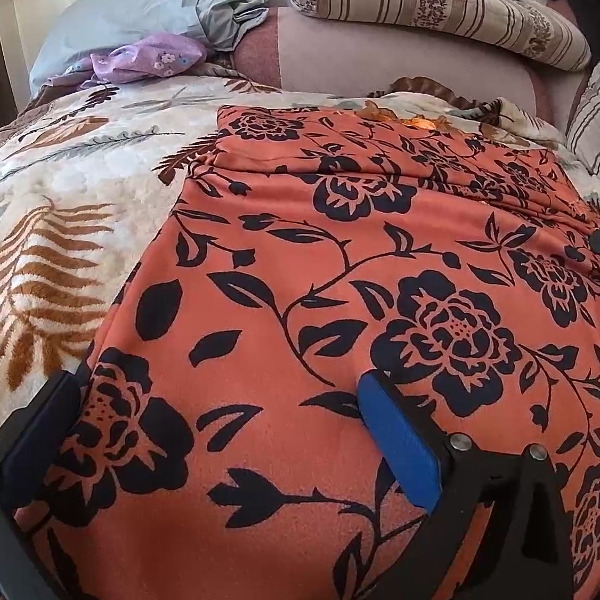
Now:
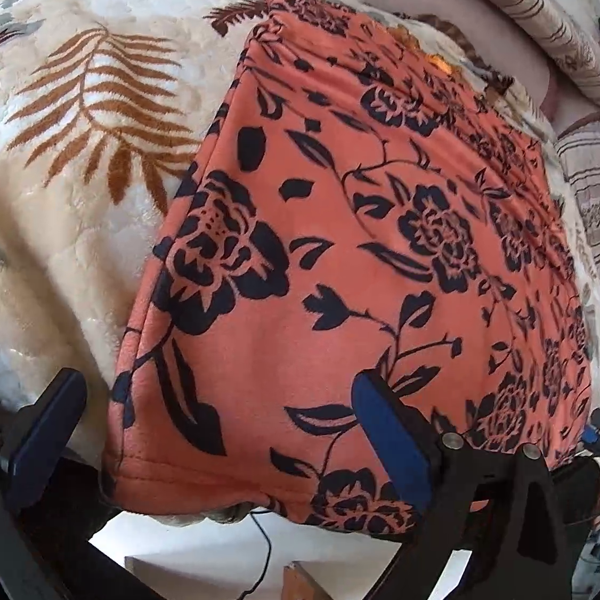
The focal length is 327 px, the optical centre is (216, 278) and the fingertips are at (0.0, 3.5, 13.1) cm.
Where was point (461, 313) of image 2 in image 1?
[498, 433]
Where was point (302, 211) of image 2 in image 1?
[220, 373]
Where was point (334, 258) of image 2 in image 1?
[261, 429]
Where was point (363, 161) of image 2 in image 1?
[316, 280]
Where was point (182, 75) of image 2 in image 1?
[110, 240]
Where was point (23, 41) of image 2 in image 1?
out of view
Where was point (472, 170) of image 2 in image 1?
[479, 224]
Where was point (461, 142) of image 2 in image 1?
[457, 198]
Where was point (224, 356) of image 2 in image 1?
[109, 555]
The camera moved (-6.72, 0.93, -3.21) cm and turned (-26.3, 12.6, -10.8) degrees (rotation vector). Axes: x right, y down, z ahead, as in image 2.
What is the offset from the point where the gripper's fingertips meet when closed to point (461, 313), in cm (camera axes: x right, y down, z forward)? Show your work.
Match in image 1: (498, 433)
Lens distortion: too large to triangulate
Depth ≈ 14.7 cm
Right of the camera ≈ 14.0 cm
Down from the camera ≈ 2.0 cm
From the fingertips = (right, down, depth) - fingertips = (14.0, 2.0, 14.7) - (0.0, 3.5, 13.1) = (14.0, -1.5, 1.6) cm
Between the fingers? no
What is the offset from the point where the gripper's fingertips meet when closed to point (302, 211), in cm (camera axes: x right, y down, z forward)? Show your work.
Match in image 1: (220, 373)
Lens distortion: small
Without the rotation = (220, 373) rotated by (26.3, -12.6, 10.8) degrees = (143, 213)
Disparity in x = 143 - 302 = -159 px
Pixels from centre = 143 - 216 = -73 px
Depth = (focal length × move right - pixels from centre × move ahead) / disparity = (327 × (-6.72) - (-73) × (-3.21)) / (-159) = (-2197.44 - 234.33) / (-159) = -2431.77 / (-159) = 15.3 cm
Right of the camera ≈ 4.2 cm
Down from the camera ≈ -3.3 cm
From the fingertips = (right, down, depth) - fingertips = (4.2, -3.3, 15.3) - (0.0, 3.5, 13.1) = (4.2, -6.8, 2.2) cm
Between the fingers? no
